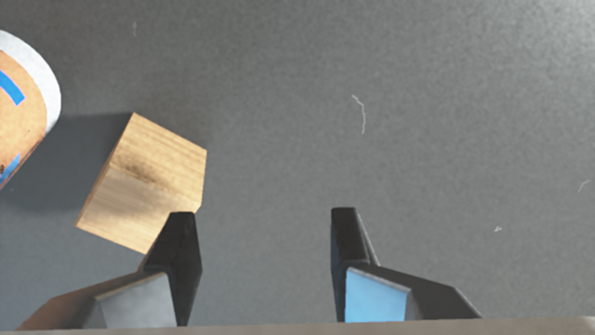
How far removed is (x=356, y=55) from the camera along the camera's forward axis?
0.600 feet

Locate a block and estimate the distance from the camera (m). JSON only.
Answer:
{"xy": [143, 185], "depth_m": 0.152}

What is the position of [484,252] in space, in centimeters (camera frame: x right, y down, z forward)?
(10.8, 4.9, 25.2)

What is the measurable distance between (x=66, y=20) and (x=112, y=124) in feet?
0.14

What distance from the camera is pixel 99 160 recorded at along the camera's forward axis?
0.19 m

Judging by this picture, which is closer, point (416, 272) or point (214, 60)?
point (214, 60)

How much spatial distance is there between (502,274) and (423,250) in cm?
5.8

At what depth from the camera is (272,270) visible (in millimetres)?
238

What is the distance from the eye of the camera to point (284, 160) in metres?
0.20

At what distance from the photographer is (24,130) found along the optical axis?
145mm

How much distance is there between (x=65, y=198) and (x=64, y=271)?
0.04 metres

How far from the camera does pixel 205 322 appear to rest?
0.25 meters

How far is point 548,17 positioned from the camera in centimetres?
18.5

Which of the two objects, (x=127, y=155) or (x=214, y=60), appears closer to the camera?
(x=127, y=155)

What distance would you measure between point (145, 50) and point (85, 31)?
0.072 feet

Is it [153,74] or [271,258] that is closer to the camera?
[153,74]

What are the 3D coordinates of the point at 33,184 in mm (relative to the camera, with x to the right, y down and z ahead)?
(-117, 8, 194)

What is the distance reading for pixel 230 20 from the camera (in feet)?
0.56
